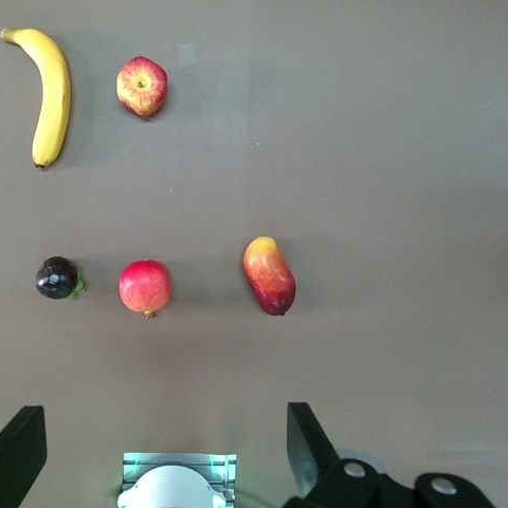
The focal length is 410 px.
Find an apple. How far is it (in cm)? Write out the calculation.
Location: (143, 87)
Edges: (123, 67), (162, 106)
Size in the image = √((162 - 123)² + (106 - 67)²) = 55 px
Physical size ≈ 7.2 cm
Distance from the camera = focal length · physical size / size in the image = 410 · 7.2 / 55 = 53.7 cm
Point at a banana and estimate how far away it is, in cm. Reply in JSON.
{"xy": [50, 93], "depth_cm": 55.8}
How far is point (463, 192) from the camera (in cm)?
62.4
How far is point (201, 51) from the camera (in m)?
0.577
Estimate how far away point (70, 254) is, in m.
0.640
